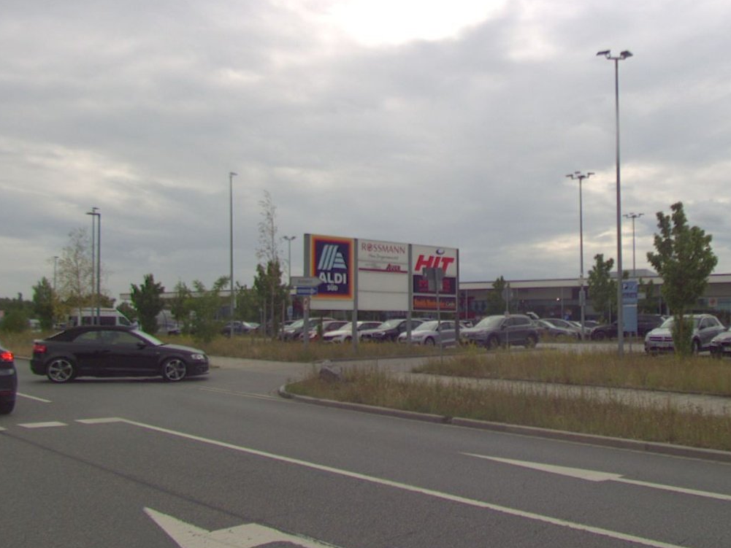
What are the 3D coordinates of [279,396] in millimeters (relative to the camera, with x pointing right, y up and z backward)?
(-1755, -2488, -15363)

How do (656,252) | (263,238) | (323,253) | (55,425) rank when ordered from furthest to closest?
(263,238) → (323,253) → (656,252) → (55,425)

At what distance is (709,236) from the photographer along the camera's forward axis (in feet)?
71.6

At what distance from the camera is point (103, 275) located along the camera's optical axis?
48.7m

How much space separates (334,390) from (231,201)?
107ft

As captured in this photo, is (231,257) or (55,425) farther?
(231,257)

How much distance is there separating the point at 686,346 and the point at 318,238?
540 inches

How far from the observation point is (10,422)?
10836 mm

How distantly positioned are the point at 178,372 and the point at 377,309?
11671 mm

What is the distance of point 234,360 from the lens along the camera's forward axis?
94.7 feet

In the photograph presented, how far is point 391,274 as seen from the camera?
3002 centimetres

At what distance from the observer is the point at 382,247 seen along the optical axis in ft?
97.9

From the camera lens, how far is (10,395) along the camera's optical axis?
1134 centimetres

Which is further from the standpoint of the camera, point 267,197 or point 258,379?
point 267,197

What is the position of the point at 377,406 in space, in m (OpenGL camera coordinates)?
(0.24, -2.26, -12.76)

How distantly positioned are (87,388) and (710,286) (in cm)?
1787

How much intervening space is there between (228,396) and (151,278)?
40282mm

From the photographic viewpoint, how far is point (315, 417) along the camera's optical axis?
12.1 meters

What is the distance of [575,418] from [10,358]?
336 inches

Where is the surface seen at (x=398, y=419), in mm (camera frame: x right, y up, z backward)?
(542, -2291, -11750)

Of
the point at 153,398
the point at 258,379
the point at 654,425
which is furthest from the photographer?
the point at 258,379

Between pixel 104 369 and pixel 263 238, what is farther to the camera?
pixel 263 238

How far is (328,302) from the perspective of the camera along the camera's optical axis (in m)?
28.0
